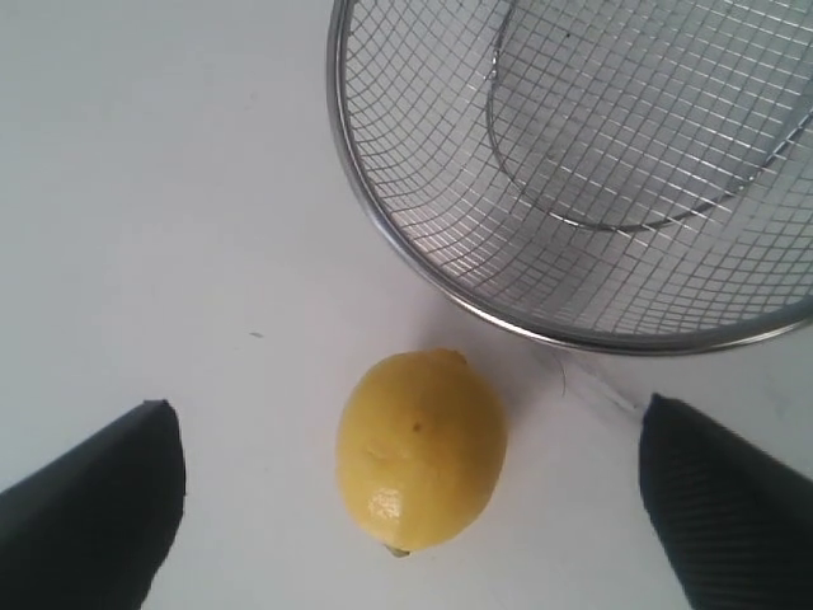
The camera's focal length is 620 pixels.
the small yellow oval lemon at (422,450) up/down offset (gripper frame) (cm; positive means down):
5
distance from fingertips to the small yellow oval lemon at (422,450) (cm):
8
